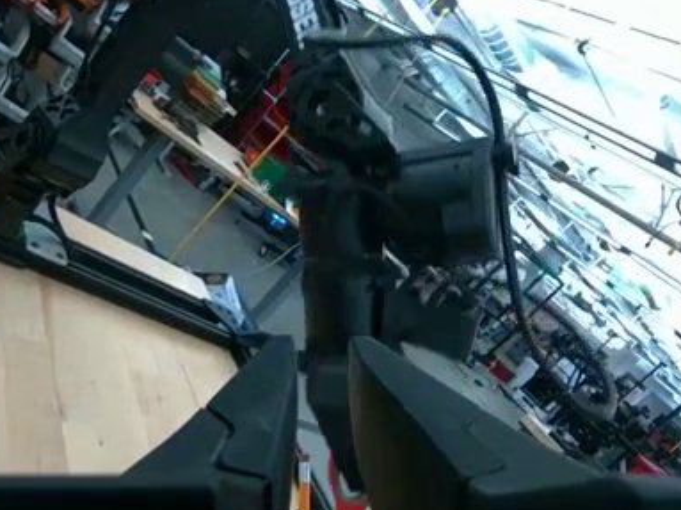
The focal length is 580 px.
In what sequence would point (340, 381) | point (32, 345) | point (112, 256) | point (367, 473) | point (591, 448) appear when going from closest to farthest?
1. point (367, 473)
2. point (340, 381)
3. point (32, 345)
4. point (112, 256)
5. point (591, 448)

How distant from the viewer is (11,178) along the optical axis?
0.528 meters

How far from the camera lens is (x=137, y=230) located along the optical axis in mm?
3111

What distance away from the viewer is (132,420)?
0.520m

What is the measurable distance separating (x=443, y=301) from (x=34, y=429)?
324 mm

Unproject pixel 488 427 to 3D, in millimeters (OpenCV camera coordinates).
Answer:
(17, 21, 71)

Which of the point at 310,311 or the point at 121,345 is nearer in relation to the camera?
the point at 310,311

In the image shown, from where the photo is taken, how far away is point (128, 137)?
3.678 meters

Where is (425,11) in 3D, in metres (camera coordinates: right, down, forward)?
(0.728, -2.144, 5.200)

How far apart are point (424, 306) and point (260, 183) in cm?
234.0

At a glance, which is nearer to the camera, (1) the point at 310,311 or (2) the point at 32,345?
(1) the point at 310,311

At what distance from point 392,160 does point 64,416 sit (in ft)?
1.115

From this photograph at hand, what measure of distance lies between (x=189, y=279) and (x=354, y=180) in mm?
564

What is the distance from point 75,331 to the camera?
56.0 centimetres

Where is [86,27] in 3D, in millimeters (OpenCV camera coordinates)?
(-877, -787, 1881)

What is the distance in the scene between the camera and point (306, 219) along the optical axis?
377 millimetres

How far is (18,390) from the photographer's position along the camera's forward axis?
438 mm

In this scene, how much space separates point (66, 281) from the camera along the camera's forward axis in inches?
24.18

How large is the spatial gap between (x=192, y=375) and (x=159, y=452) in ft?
2.117

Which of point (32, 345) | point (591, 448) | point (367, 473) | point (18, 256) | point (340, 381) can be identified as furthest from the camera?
point (591, 448)

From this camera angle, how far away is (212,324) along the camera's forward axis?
784 millimetres

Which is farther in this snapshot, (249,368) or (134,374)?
(134,374)

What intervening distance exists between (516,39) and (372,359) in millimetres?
5717
